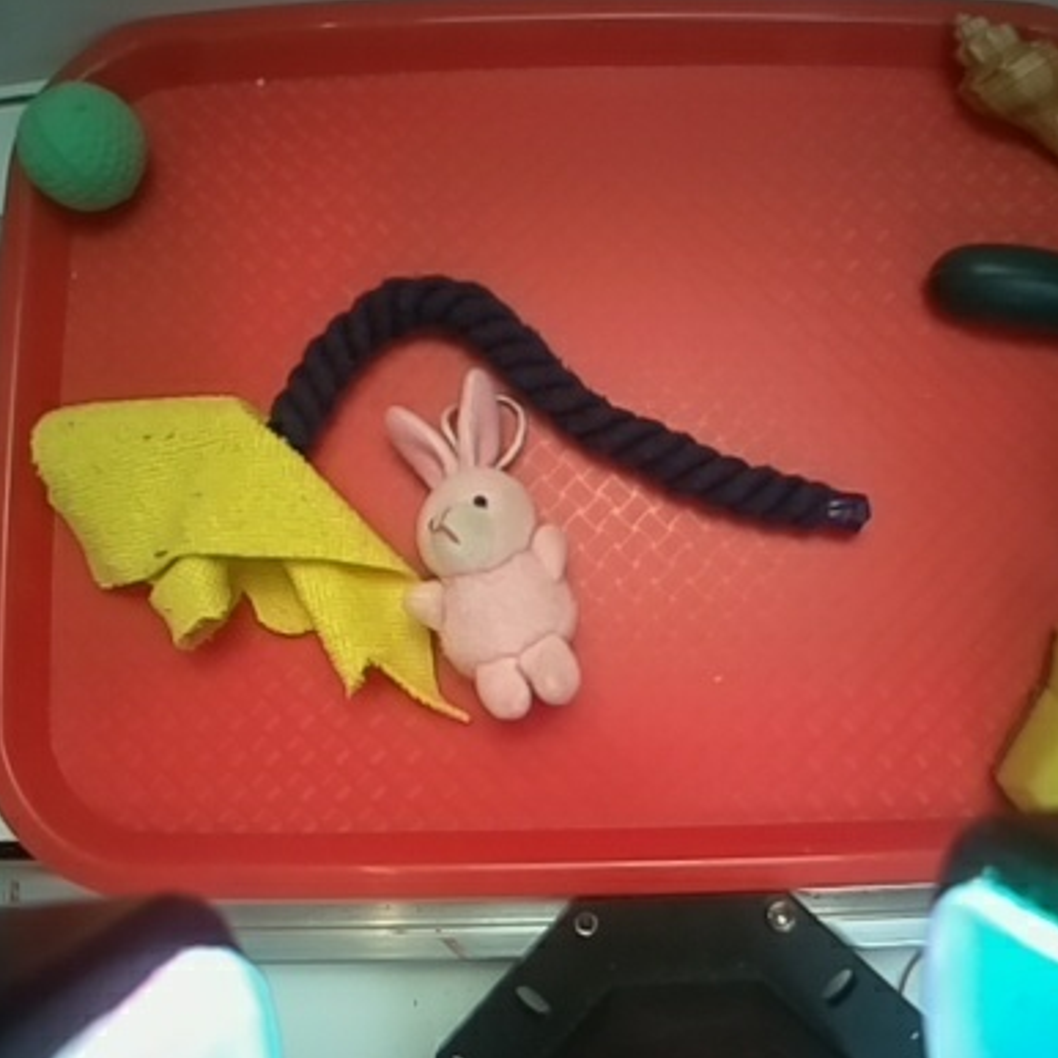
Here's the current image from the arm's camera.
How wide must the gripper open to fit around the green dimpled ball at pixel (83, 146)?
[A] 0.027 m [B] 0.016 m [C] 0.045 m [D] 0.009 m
C
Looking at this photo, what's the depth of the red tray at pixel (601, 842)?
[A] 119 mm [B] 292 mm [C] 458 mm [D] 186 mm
B
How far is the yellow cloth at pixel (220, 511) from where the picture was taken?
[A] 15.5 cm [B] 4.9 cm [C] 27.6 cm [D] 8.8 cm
C
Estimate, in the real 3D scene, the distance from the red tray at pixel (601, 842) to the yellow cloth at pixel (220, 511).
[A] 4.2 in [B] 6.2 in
B
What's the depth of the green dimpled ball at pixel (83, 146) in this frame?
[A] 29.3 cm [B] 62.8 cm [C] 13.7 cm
A
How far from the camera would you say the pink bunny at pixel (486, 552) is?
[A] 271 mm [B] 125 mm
A
